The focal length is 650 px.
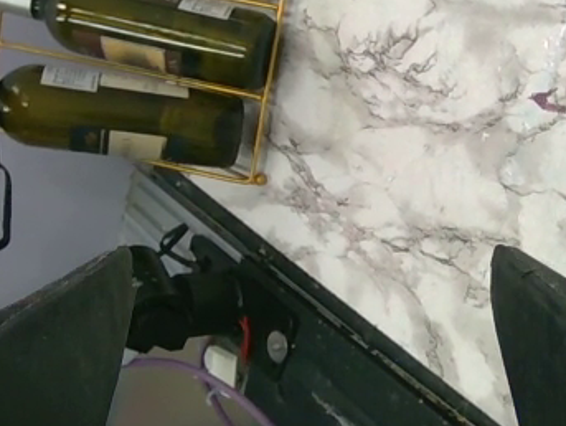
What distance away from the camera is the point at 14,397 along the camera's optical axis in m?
0.098

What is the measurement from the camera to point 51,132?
0.568 metres

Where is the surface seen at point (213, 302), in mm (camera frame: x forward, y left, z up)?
(631, 65, -85)

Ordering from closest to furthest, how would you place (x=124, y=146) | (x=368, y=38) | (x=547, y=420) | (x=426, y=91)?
(x=547, y=420)
(x=426, y=91)
(x=368, y=38)
(x=124, y=146)

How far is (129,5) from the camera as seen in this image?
584mm

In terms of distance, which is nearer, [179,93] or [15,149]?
[179,93]

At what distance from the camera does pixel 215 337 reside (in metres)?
0.696

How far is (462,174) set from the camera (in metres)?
0.447

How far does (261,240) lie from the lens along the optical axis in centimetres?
64.6

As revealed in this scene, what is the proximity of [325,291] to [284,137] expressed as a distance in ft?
0.500

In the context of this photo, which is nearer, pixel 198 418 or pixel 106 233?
pixel 198 418

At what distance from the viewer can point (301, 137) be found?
0.595 metres

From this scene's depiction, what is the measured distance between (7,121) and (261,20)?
0.773 feet

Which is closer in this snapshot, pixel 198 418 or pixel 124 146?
pixel 124 146

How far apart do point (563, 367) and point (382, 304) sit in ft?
1.367

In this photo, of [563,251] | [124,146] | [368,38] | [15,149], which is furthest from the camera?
[15,149]

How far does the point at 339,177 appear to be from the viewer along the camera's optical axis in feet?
1.812

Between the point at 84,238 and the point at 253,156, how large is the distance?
1.120 feet

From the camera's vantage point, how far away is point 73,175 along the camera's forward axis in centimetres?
84.2

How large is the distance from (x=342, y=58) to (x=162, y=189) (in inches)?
13.75

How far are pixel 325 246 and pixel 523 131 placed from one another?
214mm

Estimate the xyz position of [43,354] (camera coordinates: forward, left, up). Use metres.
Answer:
(0.107, 0.038, -0.022)

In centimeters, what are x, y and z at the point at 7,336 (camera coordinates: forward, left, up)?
(9.9, 4.0, -1.8)
